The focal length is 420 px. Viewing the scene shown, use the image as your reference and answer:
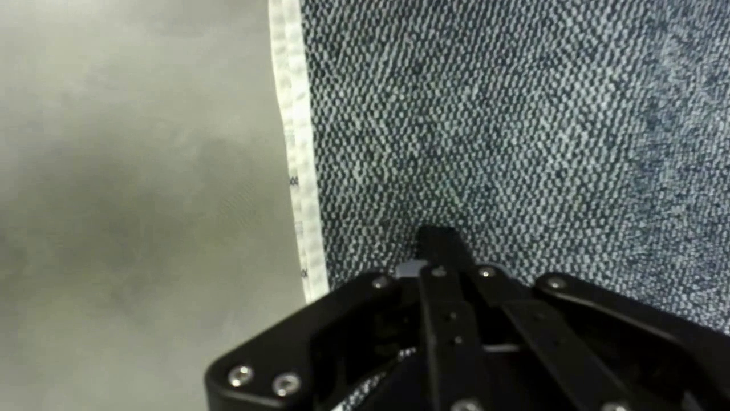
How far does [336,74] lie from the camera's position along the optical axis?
178 millimetres

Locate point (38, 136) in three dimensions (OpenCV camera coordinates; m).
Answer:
(-0.132, -0.029, 0.169)

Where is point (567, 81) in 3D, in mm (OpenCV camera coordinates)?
(92, -58, 191)

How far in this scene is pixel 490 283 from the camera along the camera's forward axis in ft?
0.398

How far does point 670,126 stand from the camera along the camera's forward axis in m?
0.196

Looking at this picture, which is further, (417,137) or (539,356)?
(417,137)

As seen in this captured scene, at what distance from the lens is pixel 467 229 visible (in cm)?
18.5

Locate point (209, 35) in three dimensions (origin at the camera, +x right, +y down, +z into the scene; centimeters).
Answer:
(-6.6, -7.3, 17.6)

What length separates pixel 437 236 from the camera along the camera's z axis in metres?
0.157

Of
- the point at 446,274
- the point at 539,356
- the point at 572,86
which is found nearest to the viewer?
the point at 539,356

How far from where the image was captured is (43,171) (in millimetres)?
169

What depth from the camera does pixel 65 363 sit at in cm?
16.9

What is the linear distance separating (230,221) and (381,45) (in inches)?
3.90

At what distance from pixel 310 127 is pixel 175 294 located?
0.090 m

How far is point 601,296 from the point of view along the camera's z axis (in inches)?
4.46

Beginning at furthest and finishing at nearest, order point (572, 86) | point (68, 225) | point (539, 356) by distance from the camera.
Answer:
point (572, 86) → point (68, 225) → point (539, 356)

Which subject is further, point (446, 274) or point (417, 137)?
point (417, 137)

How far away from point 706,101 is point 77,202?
0.932 ft

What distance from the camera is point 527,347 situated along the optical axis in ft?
0.294

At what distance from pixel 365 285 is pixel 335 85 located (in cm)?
9.6

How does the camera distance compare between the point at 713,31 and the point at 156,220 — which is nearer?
the point at 156,220

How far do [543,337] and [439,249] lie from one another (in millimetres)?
59
